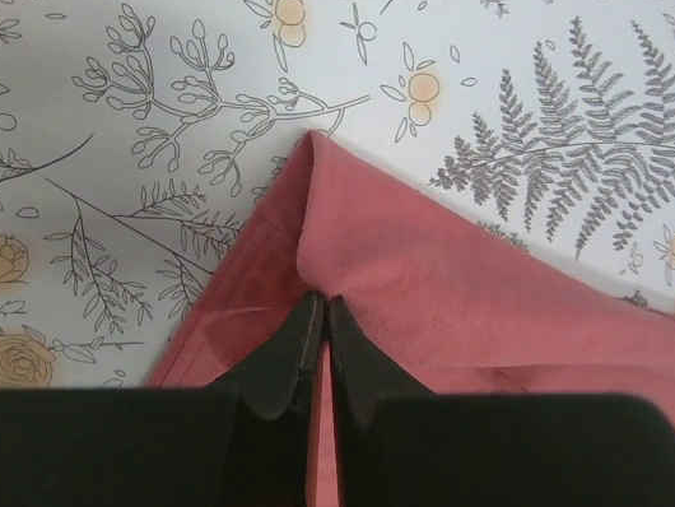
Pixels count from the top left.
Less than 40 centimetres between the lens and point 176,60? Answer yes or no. Yes.
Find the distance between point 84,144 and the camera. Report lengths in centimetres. 16.7 centimetres.
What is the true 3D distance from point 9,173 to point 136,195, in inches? 1.6 inches.
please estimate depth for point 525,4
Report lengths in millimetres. 194 millimetres.
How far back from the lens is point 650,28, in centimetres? 21.1 centimetres.
